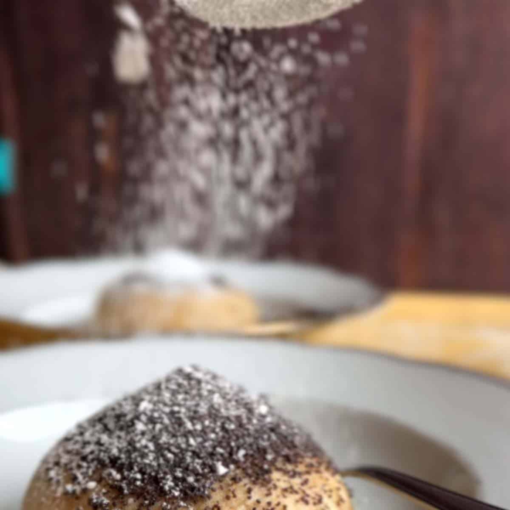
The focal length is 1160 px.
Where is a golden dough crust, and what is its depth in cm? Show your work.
Pixel: (174, 309)
Opposite edges: (96, 312), (257, 307)
Size in pixels = √((257 - 96)² + (312 - 307)²) = 161 px
Physical size ≈ 10.5 cm
Depth = focal length × physical size / size in pixels = 1160 × 10.5 / 161 = 75.7 cm
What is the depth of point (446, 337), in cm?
74.9
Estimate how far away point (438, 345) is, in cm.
73.1
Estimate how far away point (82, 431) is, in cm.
51.2
